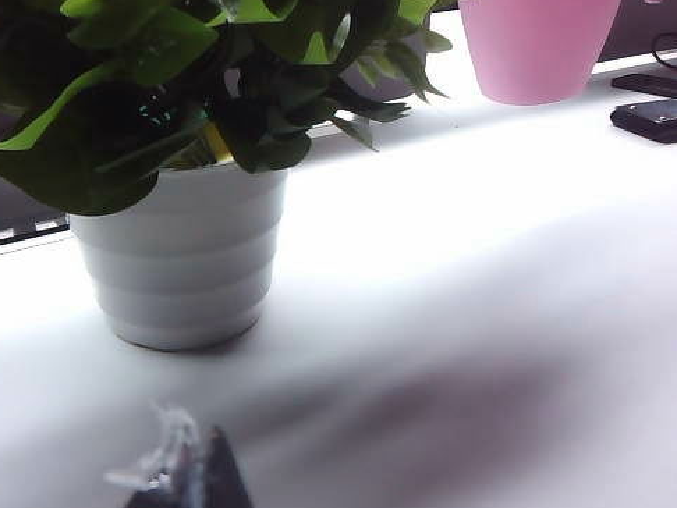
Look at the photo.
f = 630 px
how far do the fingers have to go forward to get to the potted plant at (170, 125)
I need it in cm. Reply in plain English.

Looking down the gripper's axis, the fingertips are behind the potted plant at (170, 125) by 19.9 centimeters.

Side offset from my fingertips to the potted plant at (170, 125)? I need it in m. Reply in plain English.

To line the gripper up with the potted plant at (170, 125), it needs to move 0.033 meters to the left.

